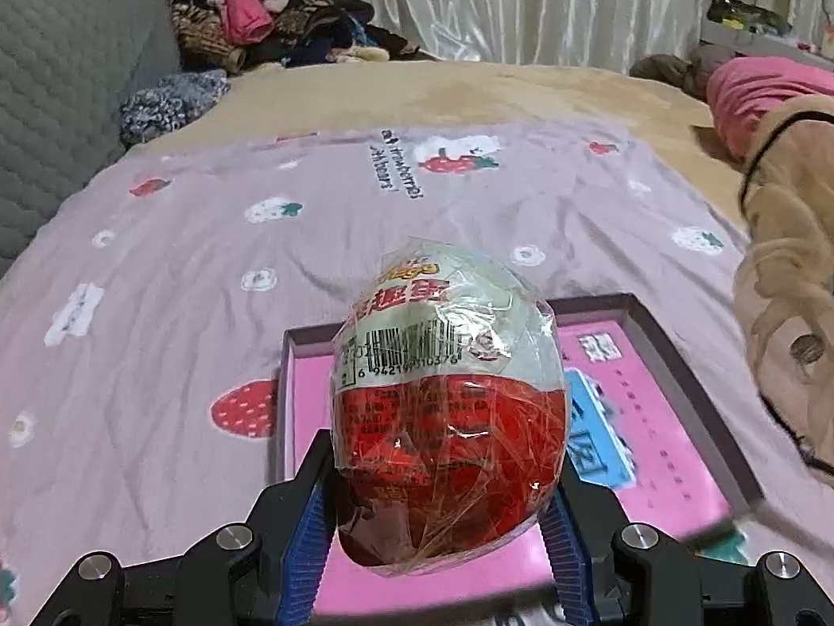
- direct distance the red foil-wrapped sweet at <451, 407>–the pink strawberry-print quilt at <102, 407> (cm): 37.5
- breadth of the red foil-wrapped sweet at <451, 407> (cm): 4.7
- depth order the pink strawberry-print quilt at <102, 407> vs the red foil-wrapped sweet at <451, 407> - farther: pink strawberry-print quilt
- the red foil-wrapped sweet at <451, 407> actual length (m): 0.066
